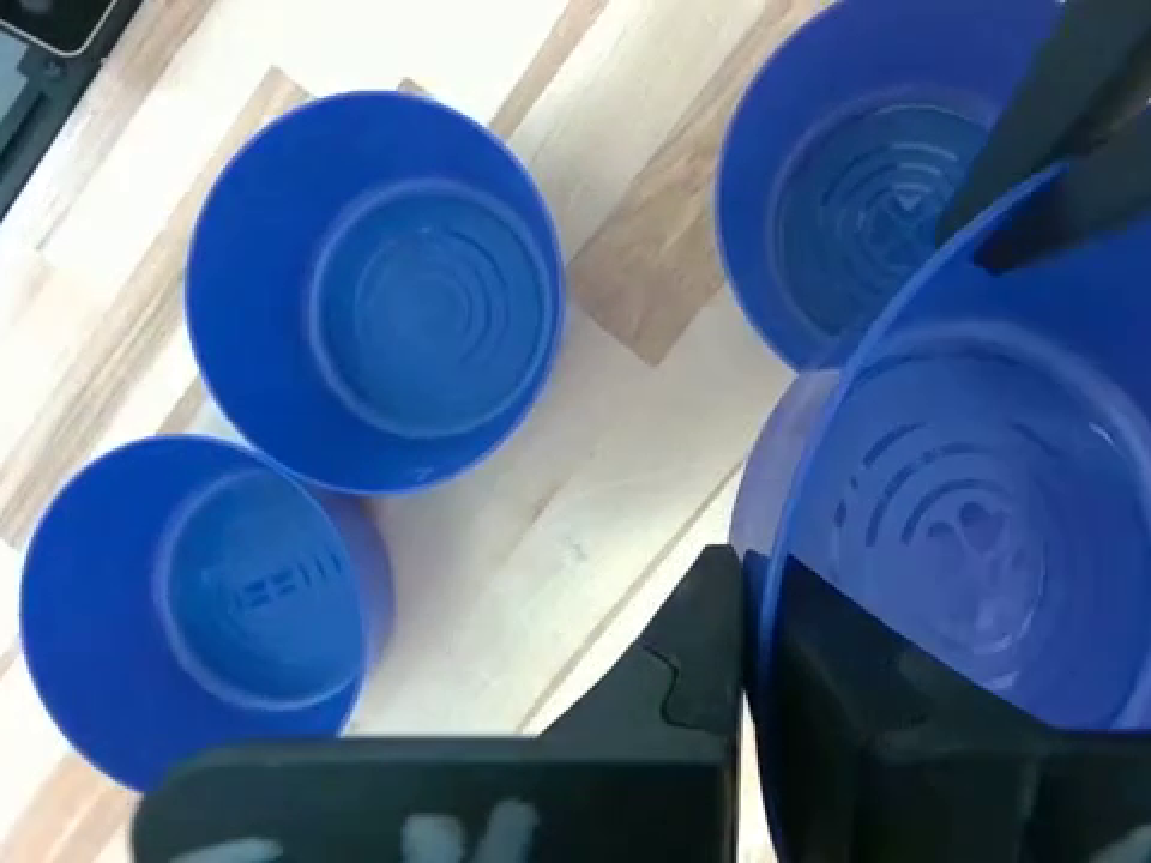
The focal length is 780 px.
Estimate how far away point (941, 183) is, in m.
0.250
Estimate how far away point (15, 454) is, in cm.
28.8
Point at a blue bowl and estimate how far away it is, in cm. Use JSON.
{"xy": [375, 300], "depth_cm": 27.5}
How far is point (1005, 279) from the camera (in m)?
0.127
